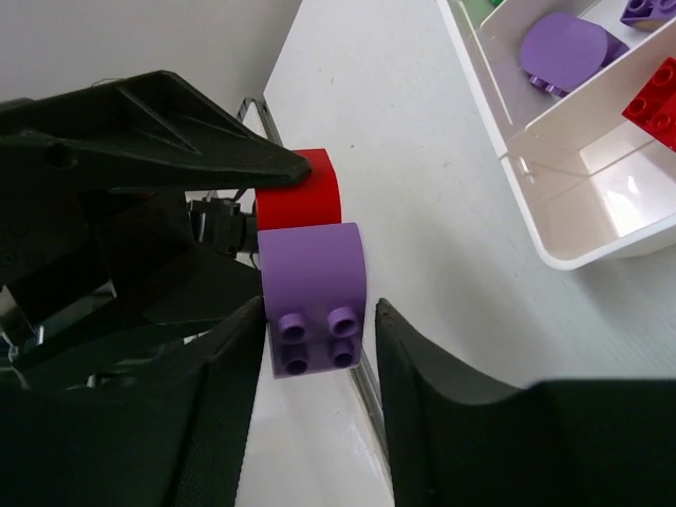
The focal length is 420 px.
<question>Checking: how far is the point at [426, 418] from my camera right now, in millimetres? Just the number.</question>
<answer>67</answer>
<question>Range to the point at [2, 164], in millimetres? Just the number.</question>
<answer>124</answer>
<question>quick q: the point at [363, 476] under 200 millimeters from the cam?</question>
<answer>No</answer>
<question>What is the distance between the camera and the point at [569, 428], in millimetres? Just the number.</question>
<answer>33</answer>
